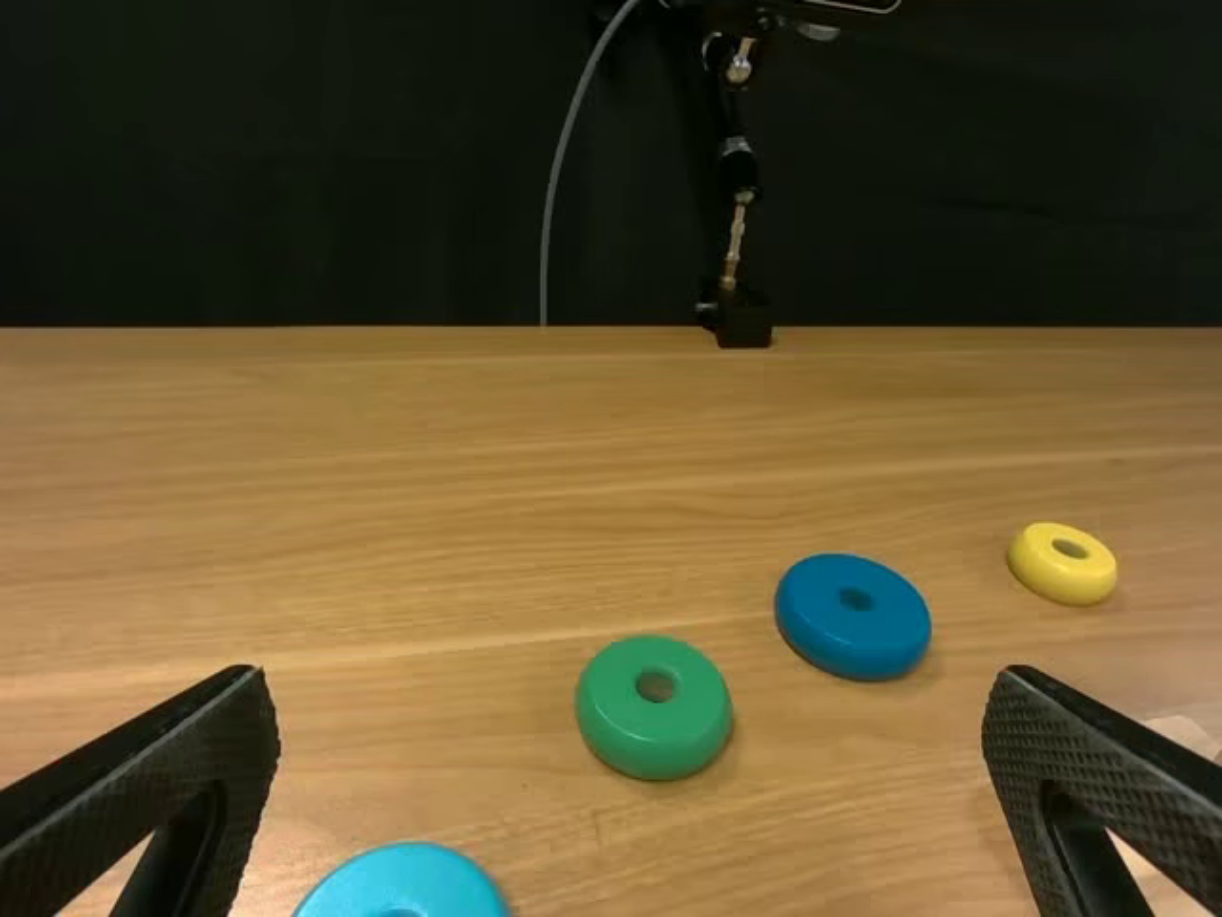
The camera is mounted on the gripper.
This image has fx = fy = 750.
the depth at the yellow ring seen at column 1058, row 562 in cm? About 36.3 cm
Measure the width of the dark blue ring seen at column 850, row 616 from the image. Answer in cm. About 6.5 cm
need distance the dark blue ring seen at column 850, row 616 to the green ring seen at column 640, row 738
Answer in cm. About 11.4 cm
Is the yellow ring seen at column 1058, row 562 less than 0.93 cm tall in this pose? No
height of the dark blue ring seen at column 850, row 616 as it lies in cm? About 2.0 cm
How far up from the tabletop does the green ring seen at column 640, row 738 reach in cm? About 2.0 cm
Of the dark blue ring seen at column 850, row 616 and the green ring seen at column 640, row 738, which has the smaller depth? The green ring
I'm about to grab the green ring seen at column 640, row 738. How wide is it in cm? About 5.6 cm
